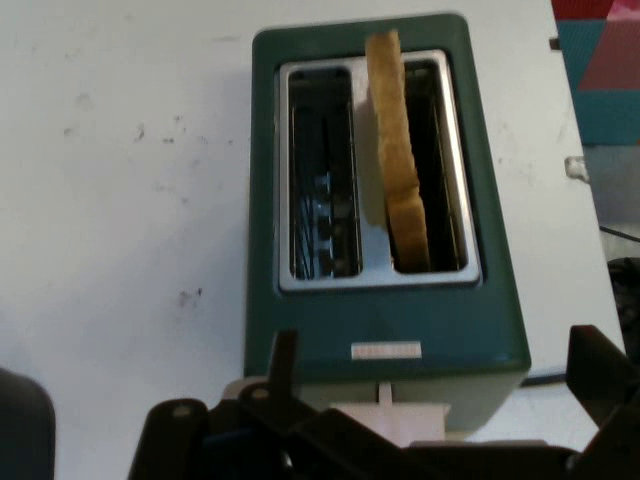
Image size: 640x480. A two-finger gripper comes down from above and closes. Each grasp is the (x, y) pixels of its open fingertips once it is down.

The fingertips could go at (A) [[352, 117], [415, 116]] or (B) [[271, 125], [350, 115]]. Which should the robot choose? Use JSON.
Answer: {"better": "A", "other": "misses"}

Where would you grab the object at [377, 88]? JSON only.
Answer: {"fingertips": [[347, 135], [427, 123]]}

